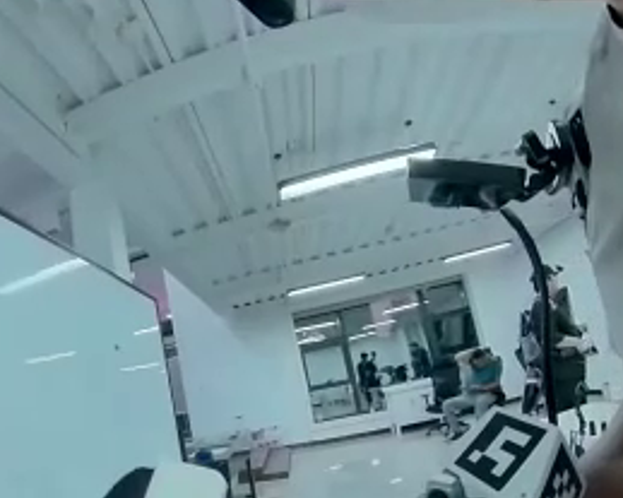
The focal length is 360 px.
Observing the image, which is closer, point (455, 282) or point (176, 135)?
point (176, 135)

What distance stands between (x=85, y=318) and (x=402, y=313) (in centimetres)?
559.2

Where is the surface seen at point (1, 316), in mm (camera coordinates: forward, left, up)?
(499, 560, -98)

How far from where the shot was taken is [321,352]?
5585mm

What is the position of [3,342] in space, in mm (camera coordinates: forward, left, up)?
(482, 546, -148)

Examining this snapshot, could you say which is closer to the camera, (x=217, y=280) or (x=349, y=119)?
(x=349, y=119)

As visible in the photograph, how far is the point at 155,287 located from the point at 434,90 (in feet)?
14.41

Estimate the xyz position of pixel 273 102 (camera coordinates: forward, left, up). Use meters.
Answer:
(2.420, 0.202, 0.943)

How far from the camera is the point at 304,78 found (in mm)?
2322

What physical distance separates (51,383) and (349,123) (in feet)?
8.98

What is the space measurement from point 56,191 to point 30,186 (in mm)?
171

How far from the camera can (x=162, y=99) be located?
1.77 metres

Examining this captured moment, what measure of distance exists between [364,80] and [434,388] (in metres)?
4.94

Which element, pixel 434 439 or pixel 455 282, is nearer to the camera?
pixel 434 439

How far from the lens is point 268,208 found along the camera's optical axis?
369.7cm

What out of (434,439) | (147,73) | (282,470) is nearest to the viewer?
(147,73)

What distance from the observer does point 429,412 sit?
5791mm

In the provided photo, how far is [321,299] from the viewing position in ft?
18.98

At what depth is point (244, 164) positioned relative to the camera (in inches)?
115.47

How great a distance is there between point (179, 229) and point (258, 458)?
11.740 feet

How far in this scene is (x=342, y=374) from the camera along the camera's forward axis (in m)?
5.54

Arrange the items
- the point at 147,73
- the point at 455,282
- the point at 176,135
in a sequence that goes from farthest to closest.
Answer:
the point at 455,282 > the point at 176,135 > the point at 147,73

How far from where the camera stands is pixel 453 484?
0.24 metres
